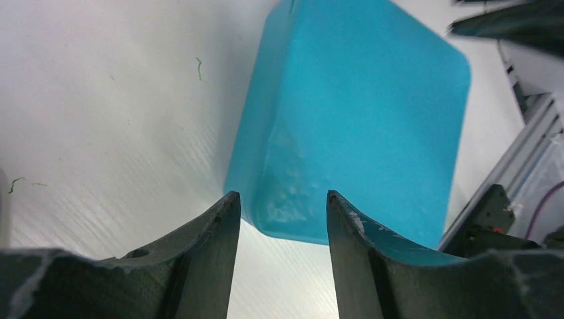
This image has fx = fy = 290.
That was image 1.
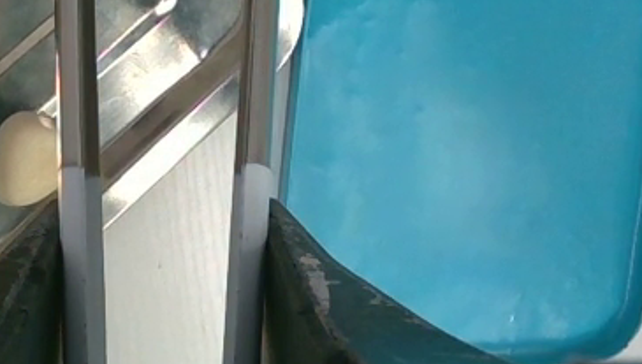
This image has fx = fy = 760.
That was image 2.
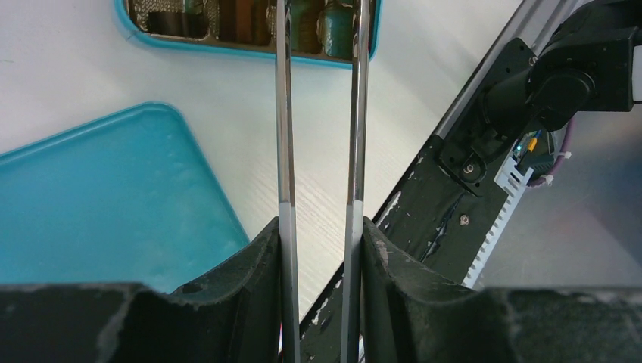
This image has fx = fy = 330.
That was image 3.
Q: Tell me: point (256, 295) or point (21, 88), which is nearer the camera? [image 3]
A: Point (256, 295).
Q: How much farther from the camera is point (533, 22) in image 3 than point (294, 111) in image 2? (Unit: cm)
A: 12.1 centimeters.
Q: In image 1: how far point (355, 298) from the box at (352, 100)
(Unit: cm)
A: Approx. 14.6 centimeters.
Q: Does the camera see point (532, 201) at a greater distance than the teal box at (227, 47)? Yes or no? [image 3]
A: Yes.
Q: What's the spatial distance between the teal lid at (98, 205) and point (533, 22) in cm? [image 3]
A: Approx. 51.9 centimeters.
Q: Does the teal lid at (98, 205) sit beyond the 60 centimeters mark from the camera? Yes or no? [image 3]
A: No.
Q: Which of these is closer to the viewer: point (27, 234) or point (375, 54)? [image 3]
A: Point (27, 234).
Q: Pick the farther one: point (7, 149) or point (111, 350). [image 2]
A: Point (111, 350).
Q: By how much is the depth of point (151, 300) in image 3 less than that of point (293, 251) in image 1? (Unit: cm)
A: 21.9 centimeters.
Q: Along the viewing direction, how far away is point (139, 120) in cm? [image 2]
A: Approx. 27.2 centimeters.
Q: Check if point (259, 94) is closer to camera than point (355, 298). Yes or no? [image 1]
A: No.
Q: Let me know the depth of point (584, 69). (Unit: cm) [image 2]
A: Approx. 35.7 centimeters.
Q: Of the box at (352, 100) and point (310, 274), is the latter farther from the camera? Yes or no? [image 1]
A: Yes.
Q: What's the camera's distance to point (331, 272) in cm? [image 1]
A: Approx. 27.6 centimeters.
